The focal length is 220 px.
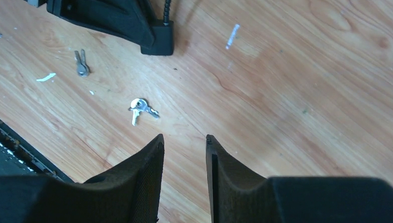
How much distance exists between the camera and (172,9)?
0.230m

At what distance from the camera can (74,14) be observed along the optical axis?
17.7 cm

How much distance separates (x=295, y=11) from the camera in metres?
0.205

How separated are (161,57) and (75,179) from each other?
22.6cm

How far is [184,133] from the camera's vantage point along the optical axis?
0.260 m

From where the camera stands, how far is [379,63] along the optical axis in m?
0.200

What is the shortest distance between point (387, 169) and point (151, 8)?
286mm

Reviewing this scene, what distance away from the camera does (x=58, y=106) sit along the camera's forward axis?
0.963 ft

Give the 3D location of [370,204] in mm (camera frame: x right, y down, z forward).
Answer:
(26, 14, 32)

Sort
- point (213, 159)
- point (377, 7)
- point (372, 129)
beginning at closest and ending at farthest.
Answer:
point (213, 159), point (377, 7), point (372, 129)

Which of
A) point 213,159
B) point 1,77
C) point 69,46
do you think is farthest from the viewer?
point 1,77

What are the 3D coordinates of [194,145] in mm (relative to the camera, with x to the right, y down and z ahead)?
(-3, 41, 261)

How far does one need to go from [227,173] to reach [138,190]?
3.3 centimetres

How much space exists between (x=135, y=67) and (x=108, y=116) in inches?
3.00

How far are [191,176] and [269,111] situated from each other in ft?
0.406

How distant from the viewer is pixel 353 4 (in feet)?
0.636

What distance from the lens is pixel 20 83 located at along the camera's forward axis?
0.299 metres

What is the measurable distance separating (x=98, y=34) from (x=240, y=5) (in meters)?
0.167

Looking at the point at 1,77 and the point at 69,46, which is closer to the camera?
the point at 69,46

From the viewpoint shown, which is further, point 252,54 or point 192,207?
point 192,207

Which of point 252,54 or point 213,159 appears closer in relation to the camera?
point 213,159

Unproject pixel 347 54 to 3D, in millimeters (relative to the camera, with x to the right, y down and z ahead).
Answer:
(143, -54, 204)

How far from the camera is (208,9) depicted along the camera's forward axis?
0.222 meters
